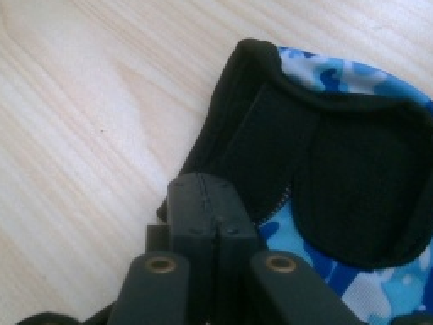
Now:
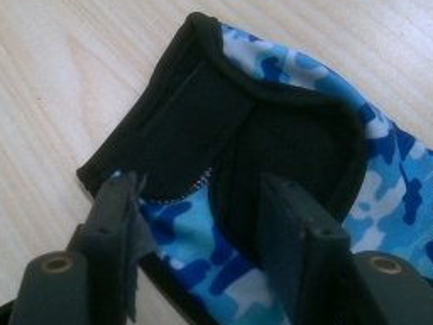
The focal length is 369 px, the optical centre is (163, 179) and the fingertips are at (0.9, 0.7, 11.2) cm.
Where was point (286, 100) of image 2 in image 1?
[352, 109]
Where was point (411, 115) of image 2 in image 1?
out of view
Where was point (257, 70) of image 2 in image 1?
[317, 83]
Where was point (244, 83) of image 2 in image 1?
[307, 98]
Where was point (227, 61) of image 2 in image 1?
[288, 80]
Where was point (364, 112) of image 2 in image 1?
[431, 108]
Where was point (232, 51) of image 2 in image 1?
[291, 70]
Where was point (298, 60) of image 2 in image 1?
[355, 69]
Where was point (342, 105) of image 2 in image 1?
[409, 105]
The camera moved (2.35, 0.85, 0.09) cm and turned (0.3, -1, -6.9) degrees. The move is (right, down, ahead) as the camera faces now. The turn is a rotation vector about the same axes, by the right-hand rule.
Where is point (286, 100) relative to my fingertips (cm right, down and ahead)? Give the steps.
In image 1: (352, 109)
Lens distortion: small
Corrected for the turn = (352, 109) rotated by (-0.3, 1, 6.9) degrees = (367, 134)
Parallax in x = 367 − 286 = 81 px
Pixels from centre = 367 − 163 = 204 px
Depth = (focal length × move right − pixels from centre × move ahead) / parallax = (369 × 2.35 − 204 × 0.09) / 81 = (867.15 − 18.36) / 81 = 848.79 / 81 = 10.5 cm
Right of the camera = (x − centre x) × depth / focal length = (286 − 163) × 10.5 / 369 = 3.5 cm
Down from the camera = (y − centre y) × depth / focal length = (100 − 179) × 10.5 / 369 = -2.2 cm
From the fingertips = (right, down, depth) − fingertips = (3.5, -2.2, 10.5) − (0.9, 0.7, 11.2) = (2.6, -2.9, -0.7) cm
Would the fingertips close on that exact spot? no
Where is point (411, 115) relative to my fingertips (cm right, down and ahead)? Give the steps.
In image 1: out of view, so can't triangulate
Depth by eye ≈ 13.3 cm
Right of the camera ≈ 9.1 cm
Down from the camera ≈ -2.3 cm
From the fingertips = (right, down, depth) − fingertips = (9.1, -2.3, 13.3) − (0.9, 0.7, 11.2) = (8.2, -3.0, 2.1) cm
Would the fingertips close on that exact spot? no
